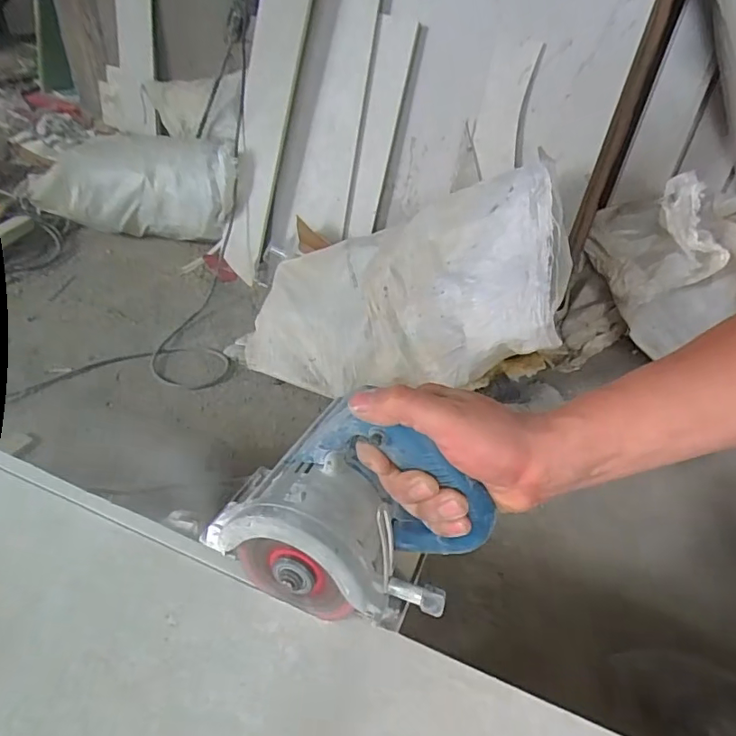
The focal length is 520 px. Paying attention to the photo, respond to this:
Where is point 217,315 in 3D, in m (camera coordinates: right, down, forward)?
(-0.338, -0.119, 1.166)

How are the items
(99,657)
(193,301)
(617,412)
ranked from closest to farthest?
1. (617,412)
2. (99,657)
3. (193,301)

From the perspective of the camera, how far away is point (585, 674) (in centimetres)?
63.7

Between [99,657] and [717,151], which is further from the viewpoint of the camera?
[717,151]

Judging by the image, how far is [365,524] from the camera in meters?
0.37

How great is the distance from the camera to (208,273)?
127.5 centimetres

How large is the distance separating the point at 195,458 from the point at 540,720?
65.3 centimetres

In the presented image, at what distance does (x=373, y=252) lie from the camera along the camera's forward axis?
0.99m

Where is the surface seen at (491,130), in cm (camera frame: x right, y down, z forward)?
(23.4, -45.2, 98.7)

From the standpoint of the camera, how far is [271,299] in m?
1.07

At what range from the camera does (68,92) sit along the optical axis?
2141 mm

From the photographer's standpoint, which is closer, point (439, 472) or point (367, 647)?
point (439, 472)

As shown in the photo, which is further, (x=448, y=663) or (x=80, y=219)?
(x=80, y=219)

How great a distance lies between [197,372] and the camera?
1030 millimetres

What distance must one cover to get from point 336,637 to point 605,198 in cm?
114.3

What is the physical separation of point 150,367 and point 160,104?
1.03 metres

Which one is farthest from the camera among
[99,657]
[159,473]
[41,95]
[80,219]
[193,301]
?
[41,95]

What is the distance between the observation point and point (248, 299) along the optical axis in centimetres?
124.7

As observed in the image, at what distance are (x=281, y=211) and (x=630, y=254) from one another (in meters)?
0.77

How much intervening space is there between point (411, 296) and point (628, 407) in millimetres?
614

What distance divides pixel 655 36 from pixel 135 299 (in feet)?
3.92

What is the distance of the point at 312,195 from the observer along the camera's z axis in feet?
3.82

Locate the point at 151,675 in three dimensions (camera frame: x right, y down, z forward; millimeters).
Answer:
(-149, 212, 358)
